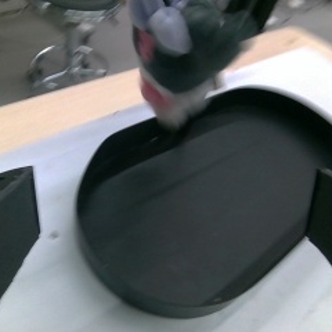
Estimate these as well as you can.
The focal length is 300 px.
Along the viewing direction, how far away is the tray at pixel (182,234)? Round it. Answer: I'd say 0.23 m.
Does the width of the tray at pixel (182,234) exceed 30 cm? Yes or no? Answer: no
